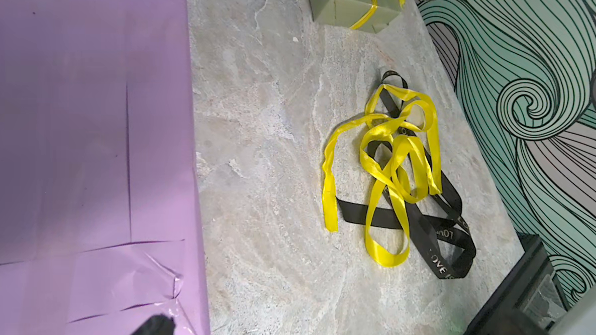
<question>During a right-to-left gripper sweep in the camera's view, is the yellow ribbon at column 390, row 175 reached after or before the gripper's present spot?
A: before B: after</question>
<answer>A</answer>
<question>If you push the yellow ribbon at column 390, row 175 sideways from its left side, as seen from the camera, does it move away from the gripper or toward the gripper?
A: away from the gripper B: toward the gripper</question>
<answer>A</answer>
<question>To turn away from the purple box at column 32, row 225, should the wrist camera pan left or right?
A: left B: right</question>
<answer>B</answer>
